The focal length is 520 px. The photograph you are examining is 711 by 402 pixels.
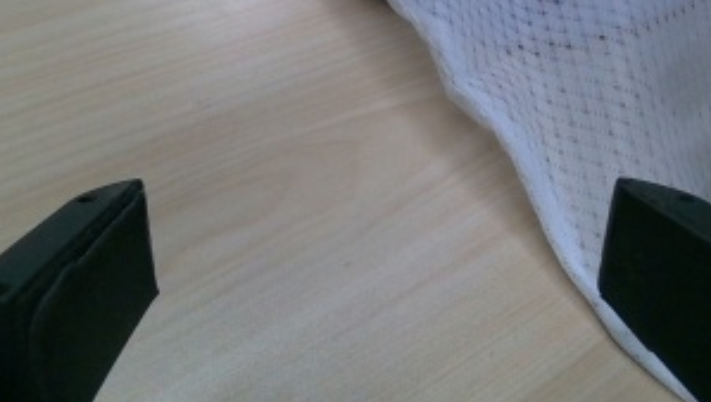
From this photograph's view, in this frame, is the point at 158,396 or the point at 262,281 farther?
the point at 262,281

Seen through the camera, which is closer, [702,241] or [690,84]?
[702,241]

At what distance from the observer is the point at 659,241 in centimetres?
8.3

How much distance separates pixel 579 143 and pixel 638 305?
138 mm

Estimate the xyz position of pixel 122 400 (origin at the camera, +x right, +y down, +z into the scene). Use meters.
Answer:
(-0.070, 0.060, 0.153)

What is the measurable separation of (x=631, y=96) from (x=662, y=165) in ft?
0.10

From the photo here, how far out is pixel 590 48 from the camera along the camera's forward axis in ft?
0.75

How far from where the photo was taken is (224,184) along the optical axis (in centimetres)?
19.3

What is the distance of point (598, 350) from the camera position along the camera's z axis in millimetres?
178

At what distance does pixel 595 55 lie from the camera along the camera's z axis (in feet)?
0.75

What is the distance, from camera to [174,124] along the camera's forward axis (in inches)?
8.01

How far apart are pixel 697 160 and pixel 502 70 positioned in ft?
0.28

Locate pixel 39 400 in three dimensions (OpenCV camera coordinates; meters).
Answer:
(-0.039, 0.025, 0.063)

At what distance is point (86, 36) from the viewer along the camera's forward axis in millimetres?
221

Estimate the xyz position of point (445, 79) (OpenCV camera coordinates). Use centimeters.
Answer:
(3.6, -4.9, 20.5)

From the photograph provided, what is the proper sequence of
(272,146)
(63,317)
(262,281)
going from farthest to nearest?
1. (272,146)
2. (262,281)
3. (63,317)

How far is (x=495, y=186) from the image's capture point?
0.20m

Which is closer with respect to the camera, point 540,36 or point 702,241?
point 702,241

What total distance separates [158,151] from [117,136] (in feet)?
0.06

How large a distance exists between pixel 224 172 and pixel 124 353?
2.83 inches

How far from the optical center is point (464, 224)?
0.20 m

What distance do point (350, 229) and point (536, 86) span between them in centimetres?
10.6

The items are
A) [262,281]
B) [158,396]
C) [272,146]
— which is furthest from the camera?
[272,146]
